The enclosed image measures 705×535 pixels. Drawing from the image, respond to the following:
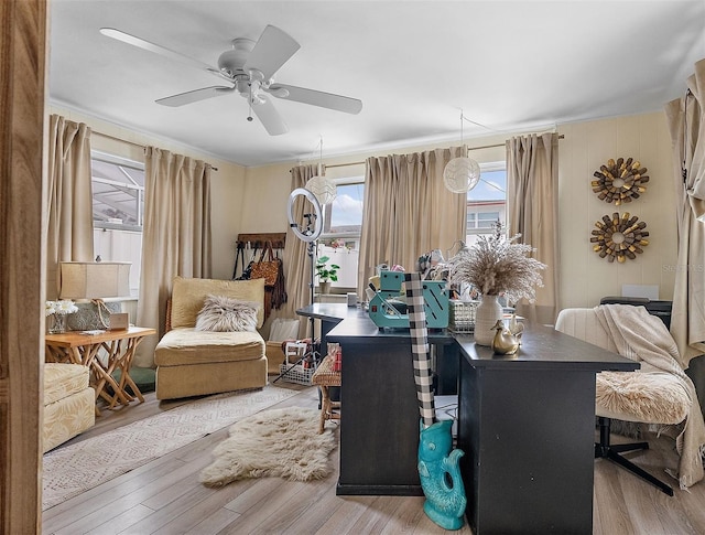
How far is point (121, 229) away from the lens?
4.01 metres

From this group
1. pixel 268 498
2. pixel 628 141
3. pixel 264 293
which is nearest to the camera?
pixel 268 498

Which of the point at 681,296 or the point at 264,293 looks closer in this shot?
the point at 681,296

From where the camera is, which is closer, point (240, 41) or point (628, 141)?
point (240, 41)

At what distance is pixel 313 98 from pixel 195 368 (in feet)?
7.60

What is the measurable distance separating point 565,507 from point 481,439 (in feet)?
1.38

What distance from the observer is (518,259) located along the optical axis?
1678 mm

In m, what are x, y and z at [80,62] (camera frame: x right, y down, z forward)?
(-1.83, -1.38, 2.68)

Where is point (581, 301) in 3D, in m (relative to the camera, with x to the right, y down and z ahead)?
(1.98, 0.30, 3.43)

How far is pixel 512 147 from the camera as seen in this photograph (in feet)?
11.9

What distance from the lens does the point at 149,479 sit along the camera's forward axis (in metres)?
2.07

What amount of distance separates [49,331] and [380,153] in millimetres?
3423

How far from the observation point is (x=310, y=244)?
404 centimetres

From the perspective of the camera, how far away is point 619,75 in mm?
2688

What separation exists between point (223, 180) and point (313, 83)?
8.20 feet

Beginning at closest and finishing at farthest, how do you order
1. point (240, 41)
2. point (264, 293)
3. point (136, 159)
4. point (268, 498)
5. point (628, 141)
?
1. point (268, 498)
2. point (240, 41)
3. point (628, 141)
4. point (136, 159)
5. point (264, 293)

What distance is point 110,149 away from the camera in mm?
3795

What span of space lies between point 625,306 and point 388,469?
2088 millimetres

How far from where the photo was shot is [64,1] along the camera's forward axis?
2074 mm

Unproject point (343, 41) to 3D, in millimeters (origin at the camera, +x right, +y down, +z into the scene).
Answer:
(-56, -1349, 2369)

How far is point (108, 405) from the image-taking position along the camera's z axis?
3.13 metres

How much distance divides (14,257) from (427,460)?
1.63 meters

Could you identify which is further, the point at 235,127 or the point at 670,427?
the point at 235,127
